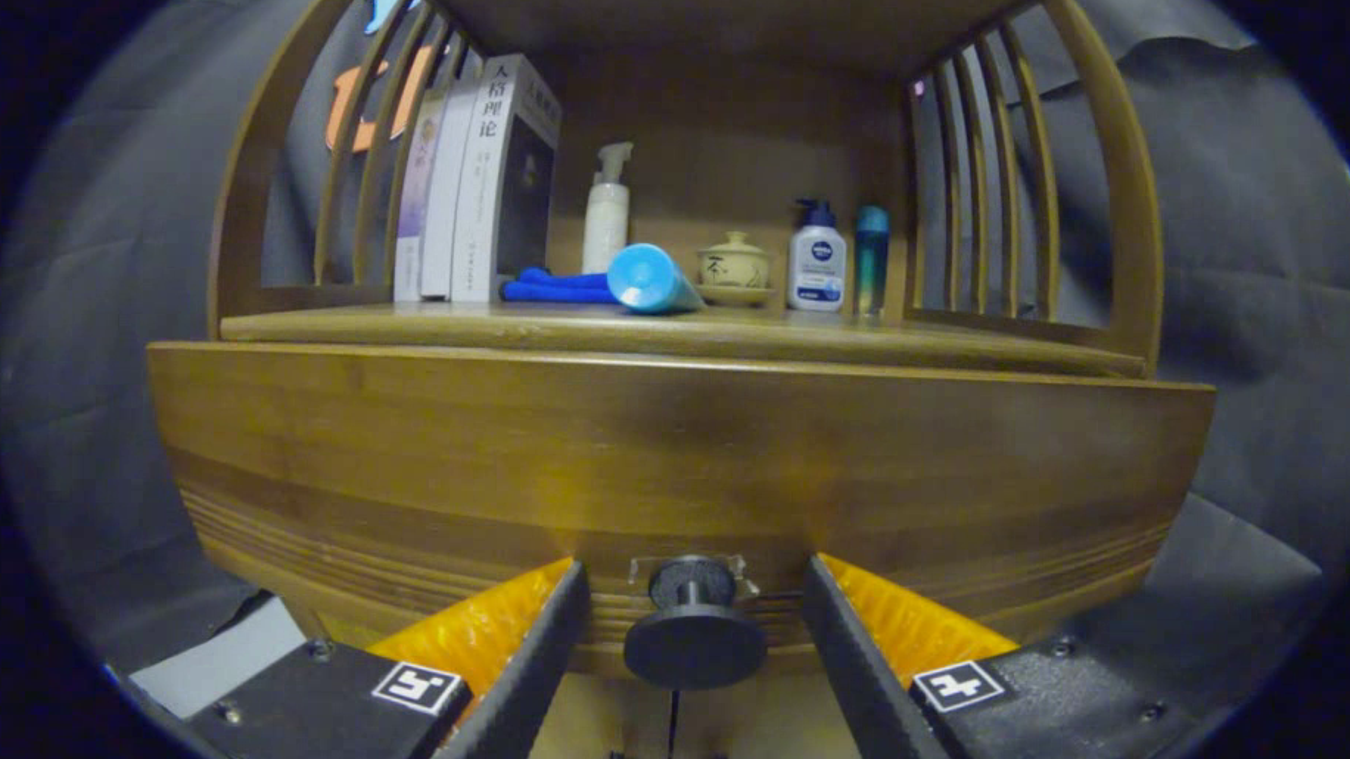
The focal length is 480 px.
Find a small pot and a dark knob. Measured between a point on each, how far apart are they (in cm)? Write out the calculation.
Small pot: pixel (734, 264), depth ≈ 42.8 cm
Dark knob: pixel (694, 643), depth ≈ 11.2 cm
Gap in the image plane ≈ 20.9 cm
Depth gap = 42.8 - 11.2 = 31.6 cm
Distance = √(gap in the image plane² + depth gap²) = √(20.9² + 31.6²) = 37.9 cm
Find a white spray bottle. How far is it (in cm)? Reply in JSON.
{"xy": [603, 235], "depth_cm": 44.5}
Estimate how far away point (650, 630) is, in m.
0.11
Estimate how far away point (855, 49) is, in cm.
38.1
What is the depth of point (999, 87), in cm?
27.7
